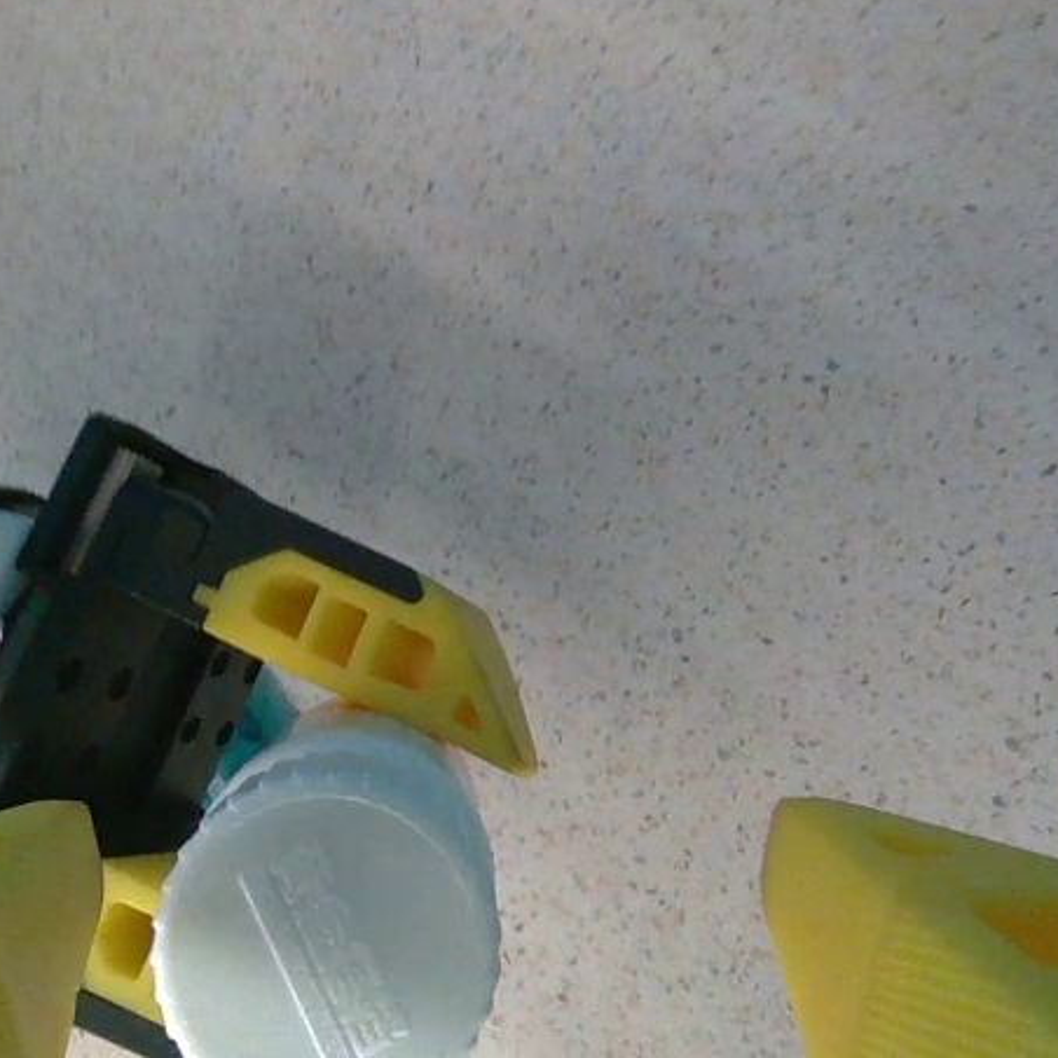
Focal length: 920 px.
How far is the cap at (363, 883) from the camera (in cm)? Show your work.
Real size ≈ 3.9 cm
Opposite edges: (167, 883), (495, 883)
Size in pixels = 495 - 167 = 328 px
Depth = focal length × real size / size in pixels = 920 × 3.9 / 328 = 10.9 cm
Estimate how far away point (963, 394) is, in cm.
29.5
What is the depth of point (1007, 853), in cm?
7.6
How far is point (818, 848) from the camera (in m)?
0.08
